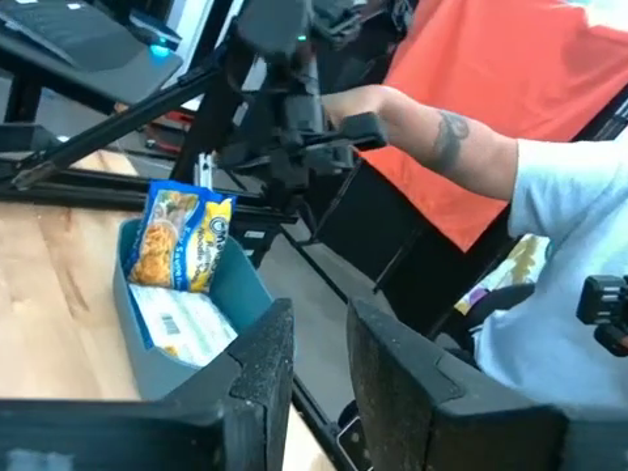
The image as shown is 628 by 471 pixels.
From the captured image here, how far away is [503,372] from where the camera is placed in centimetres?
67.9

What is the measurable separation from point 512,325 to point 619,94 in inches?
66.28

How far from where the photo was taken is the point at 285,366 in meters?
0.08

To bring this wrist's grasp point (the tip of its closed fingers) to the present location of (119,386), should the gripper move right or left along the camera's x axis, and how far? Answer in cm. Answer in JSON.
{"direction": "left", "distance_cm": 17.3}

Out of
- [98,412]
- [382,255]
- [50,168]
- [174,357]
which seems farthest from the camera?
[382,255]

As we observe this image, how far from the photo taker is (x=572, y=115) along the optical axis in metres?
1.98

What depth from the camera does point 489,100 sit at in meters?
2.23

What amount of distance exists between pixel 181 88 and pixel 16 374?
370 mm

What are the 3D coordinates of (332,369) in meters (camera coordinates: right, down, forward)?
(0.081, 0.602, 1.905)

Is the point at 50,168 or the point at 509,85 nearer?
the point at 50,168

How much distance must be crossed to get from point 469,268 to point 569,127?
809 mm

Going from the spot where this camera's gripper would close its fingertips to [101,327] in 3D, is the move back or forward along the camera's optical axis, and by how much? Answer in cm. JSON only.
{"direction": "forward", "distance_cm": 28.9}

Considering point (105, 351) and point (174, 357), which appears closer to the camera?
point (174, 357)

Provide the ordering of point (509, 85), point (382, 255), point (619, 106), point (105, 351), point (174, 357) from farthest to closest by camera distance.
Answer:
point (382, 255) > point (509, 85) > point (619, 106) > point (105, 351) > point (174, 357)

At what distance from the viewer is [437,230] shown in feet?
8.22

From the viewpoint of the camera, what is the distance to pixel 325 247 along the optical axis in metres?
2.97

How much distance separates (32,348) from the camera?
0.34 m

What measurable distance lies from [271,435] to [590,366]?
0.66 meters

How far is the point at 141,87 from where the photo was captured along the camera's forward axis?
875mm

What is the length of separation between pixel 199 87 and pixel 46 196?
9.27 inches

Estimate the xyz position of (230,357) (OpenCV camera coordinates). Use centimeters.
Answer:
(-1.4, 2.1, 7.1)

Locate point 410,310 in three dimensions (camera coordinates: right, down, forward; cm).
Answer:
(56.4, 44.8, 256.9)

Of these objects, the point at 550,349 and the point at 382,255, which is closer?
the point at 550,349

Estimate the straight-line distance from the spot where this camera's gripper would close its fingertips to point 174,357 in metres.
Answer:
0.25

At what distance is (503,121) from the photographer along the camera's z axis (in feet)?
7.15

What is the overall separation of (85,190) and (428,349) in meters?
0.57

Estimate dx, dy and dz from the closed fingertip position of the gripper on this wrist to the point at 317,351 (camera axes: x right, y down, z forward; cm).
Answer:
(1.0, 51.5, 185.1)
